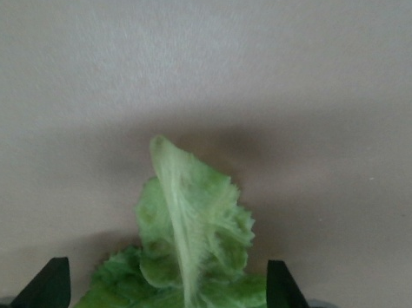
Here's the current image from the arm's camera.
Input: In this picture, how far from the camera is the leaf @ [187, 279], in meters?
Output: 0.165 m
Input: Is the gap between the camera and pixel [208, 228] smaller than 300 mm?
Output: yes
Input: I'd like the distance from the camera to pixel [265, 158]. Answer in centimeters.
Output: 18.0 cm
